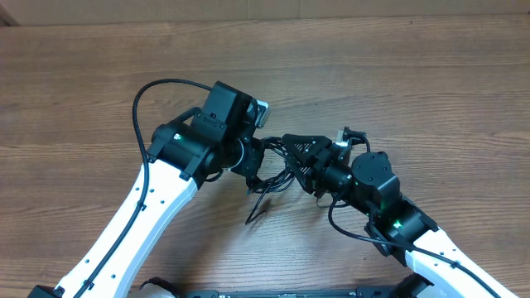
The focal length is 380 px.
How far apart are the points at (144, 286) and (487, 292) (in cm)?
51.9
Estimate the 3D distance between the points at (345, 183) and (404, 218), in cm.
10.6
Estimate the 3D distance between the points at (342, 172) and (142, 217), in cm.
34.5
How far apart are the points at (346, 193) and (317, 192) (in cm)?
6.8
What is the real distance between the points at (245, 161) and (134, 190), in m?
0.23
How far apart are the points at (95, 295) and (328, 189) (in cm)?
39.5
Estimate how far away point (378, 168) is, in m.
0.55
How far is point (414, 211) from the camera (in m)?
0.58
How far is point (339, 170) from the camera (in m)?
0.64
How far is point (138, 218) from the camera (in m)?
0.42
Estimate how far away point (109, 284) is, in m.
0.40
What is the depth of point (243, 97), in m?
0.53
